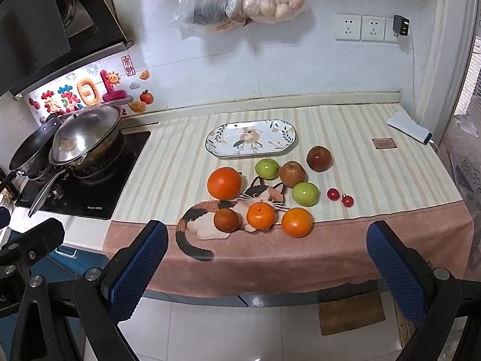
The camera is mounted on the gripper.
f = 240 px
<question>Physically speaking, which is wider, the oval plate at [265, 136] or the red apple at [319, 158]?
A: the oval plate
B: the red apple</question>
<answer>A: the oval plate</answer>
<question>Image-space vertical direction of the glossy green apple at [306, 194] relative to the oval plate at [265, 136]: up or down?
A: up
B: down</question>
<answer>B: down</answer>
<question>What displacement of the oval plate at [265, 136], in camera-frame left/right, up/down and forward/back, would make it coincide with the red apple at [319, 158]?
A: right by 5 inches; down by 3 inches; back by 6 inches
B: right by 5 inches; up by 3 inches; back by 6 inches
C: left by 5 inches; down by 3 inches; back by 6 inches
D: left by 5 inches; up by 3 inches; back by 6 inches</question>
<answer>A: right by 5 inches; down by 3 inches; back by 6 inches</answer>
